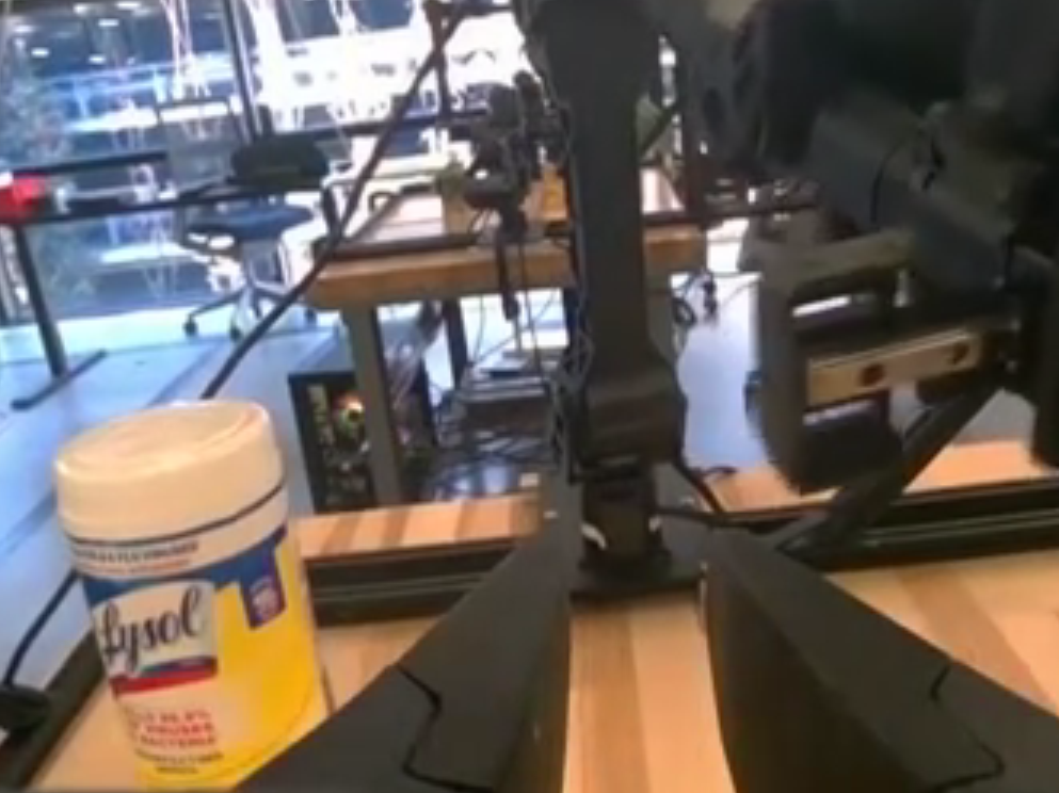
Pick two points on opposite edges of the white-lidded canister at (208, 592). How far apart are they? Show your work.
Real size ≈ 10.2 cm
Edges: (90, 615), (306, 573)
Apparent size = sqrt((306 - 90)^2 + (615 - 573)^2) = 220 px
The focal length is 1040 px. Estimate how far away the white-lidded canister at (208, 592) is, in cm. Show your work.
Depth = focal length * real size / apparent size = 1040 * 10.2 / 220 = 48.2 cm
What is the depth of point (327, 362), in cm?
278.6
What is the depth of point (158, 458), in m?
0.47
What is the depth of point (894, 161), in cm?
28.8
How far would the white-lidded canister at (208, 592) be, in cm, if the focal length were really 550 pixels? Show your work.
Depth = focal length * real size / apparent size = 550 * 10.2 / 220 = 25.5 cm
